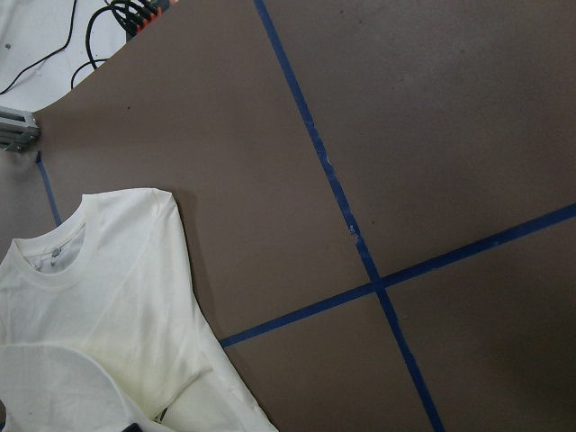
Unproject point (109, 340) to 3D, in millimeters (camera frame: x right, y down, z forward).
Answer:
(-239, 167, 552)

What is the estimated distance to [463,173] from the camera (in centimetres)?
37.4

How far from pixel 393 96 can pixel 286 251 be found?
19.0 cm

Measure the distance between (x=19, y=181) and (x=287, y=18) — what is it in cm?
48.1

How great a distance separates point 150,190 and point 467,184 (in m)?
0.37

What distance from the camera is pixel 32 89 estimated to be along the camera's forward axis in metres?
0.79

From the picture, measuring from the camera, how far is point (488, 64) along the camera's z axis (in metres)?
0.37

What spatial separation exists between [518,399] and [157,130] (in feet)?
1.57

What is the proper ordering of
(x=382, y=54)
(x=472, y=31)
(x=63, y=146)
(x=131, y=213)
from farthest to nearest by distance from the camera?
(x=63, y=146), (x=131, y=213), (x=382, y=54), (x=472, y=31)

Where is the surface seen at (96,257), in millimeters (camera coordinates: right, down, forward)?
(-262, 59, 566)

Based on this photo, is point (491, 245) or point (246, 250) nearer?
point (491, 245)

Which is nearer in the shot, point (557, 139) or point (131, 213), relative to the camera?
point (557, 139)

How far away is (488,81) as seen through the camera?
366 mm

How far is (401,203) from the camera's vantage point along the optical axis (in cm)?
39.7

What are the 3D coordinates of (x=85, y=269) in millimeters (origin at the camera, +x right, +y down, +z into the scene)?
(-280, 76, 574)

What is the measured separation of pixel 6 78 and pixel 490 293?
935 millimetres

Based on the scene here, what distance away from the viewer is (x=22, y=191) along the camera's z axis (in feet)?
2.08

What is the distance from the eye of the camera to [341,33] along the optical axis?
1.388ft

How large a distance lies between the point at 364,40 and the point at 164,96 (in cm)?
25.6

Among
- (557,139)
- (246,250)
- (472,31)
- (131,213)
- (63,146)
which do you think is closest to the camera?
(557,139)

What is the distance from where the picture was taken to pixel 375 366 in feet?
1.33

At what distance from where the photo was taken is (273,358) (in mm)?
452

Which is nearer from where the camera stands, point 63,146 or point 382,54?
point 382,54
